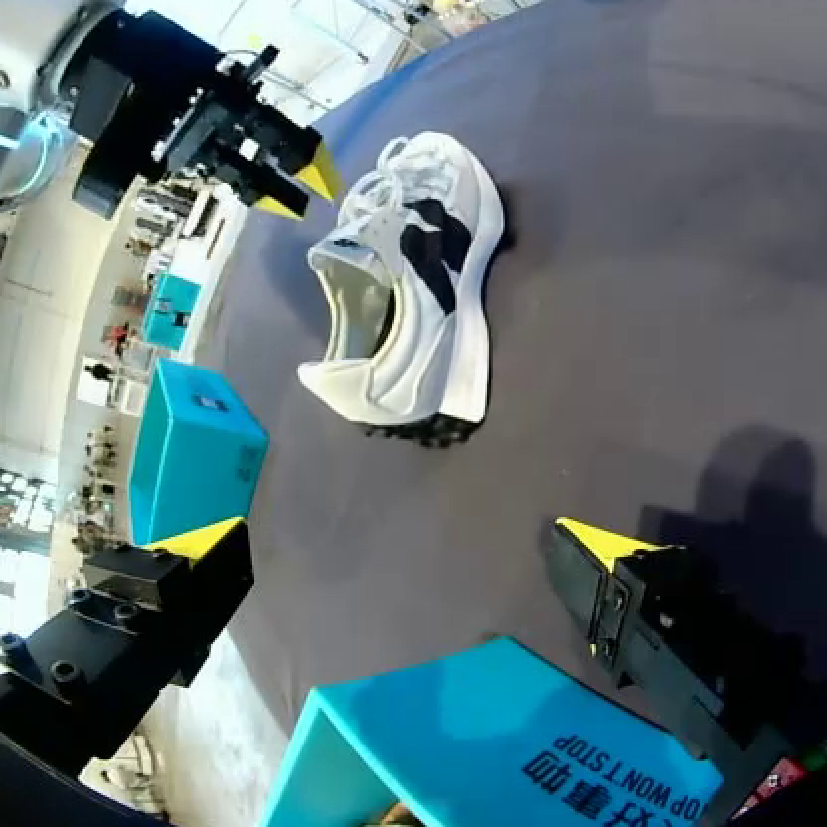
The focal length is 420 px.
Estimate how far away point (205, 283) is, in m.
1.468
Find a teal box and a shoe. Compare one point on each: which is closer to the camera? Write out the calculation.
Teal box: at (199, 452), depth ~ 48.9 cm
Shoe: at (398, 267), depth ~ 27.5 cm
Compare the depths: 27.5 < 48.9
Answer: shoe
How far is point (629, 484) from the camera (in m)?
0.203
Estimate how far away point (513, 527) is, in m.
0.250
